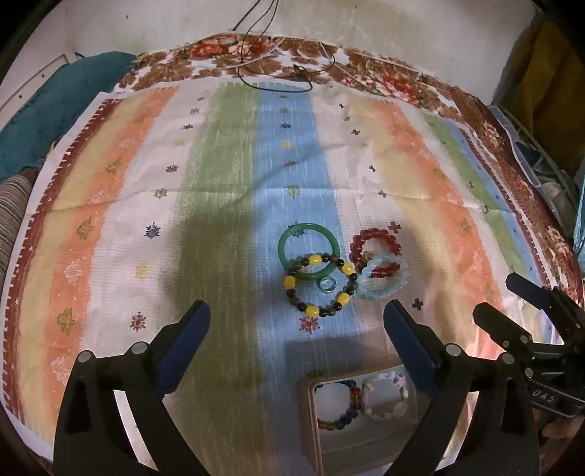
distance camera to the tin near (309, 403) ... 140 mm.
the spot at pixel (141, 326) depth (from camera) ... 184 mm.
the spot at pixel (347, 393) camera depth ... 191 mm.
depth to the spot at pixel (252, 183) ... 307 mm.
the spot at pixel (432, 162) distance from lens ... 429 mm.
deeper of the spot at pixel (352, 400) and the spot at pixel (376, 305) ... The spot at pixel (376, 305).
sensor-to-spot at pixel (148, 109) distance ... 374 mm.
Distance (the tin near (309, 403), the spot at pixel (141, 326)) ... 183 mm.
